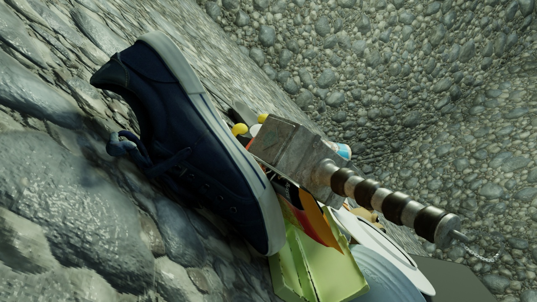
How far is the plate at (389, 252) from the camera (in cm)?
63.2
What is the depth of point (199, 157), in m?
0.37
